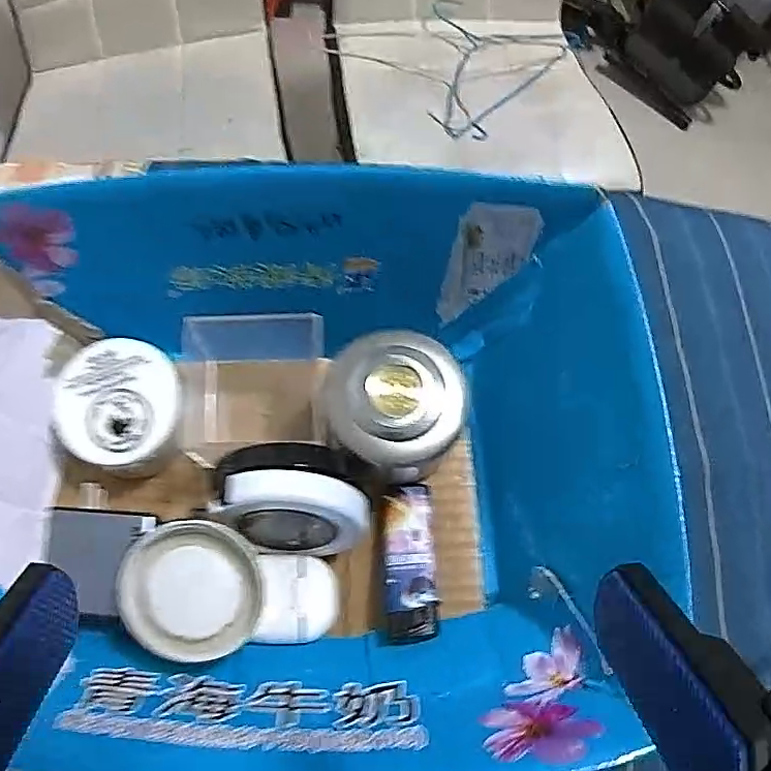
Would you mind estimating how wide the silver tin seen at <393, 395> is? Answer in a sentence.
To grasp the silver tin seen at <393, 395>, the gripper must open about 2.6 inches.
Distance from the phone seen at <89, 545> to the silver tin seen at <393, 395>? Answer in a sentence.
The actual distance between the silver tin seen at <393, 395> and the phone seen at <89, 545> is close to 6.2 inches.
